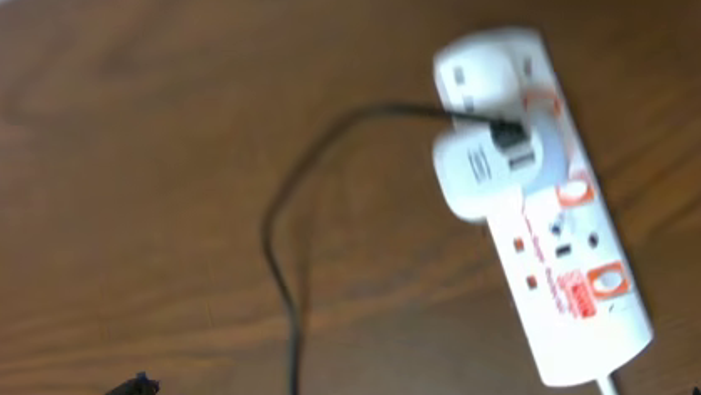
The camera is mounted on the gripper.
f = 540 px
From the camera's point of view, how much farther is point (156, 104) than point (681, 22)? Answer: 4.8 inches.
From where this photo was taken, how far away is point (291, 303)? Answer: 14.6 inches.
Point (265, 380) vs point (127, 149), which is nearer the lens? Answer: Point (265, 380).
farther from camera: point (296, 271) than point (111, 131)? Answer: No.
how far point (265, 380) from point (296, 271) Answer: 3.0 inches.
